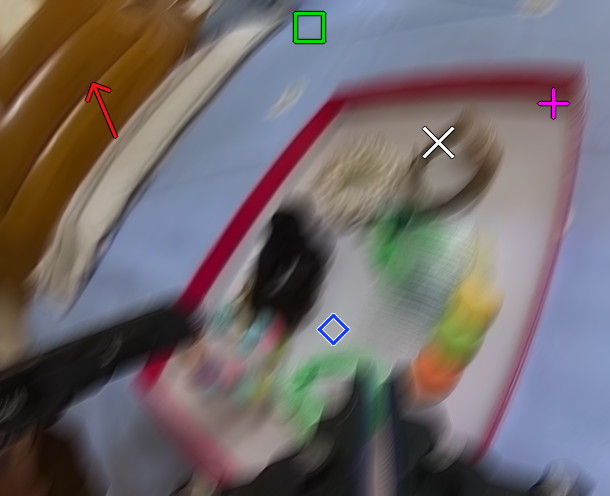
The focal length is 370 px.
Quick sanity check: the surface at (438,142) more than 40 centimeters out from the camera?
No
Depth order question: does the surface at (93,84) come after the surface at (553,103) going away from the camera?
Yes
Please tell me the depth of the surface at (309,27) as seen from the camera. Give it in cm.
59.6 centimeters
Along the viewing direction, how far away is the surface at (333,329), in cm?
19.0 centimeters
